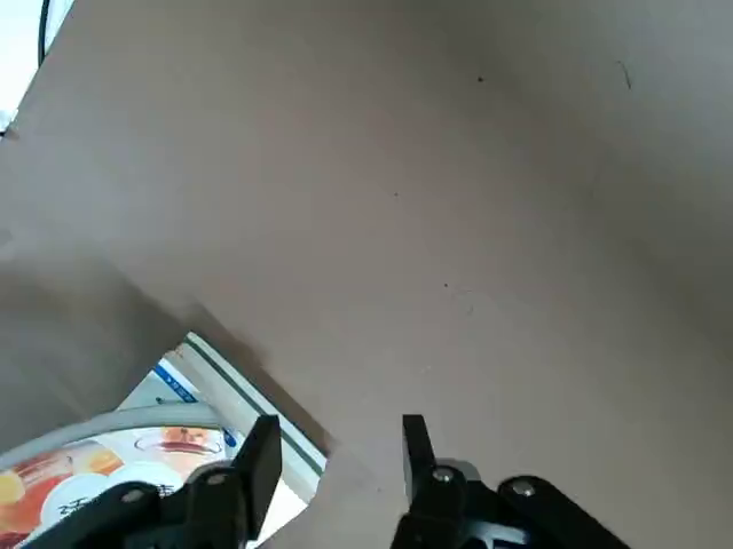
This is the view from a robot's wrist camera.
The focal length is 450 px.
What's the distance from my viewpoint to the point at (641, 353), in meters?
0.336 meters.
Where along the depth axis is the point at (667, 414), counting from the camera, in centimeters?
34.1 centimeters.
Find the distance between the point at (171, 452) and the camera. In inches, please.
14.1 inches.
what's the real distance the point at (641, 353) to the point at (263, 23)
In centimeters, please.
38.6 centimeters.
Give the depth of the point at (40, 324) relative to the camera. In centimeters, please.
42.7 centimeters.
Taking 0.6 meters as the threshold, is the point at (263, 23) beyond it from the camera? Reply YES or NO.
NO.
